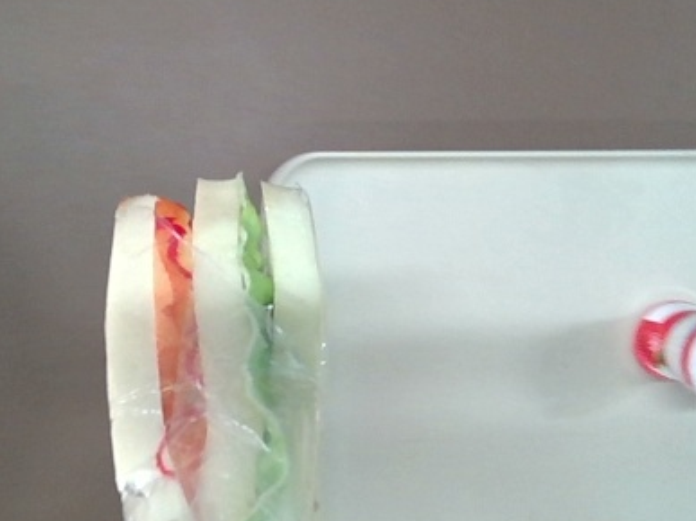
Depth of pixel (389,388) from the viewer in cm? Round it. Return JSON.
Answer: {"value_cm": 44}
distance from camera to pixel (687,103) in cm? Round it. Return JSON.
Answer: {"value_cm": 45}
How far back from the lens is pixel (331,376) in cm? Round it. Return JSON.
Answer: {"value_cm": 43}
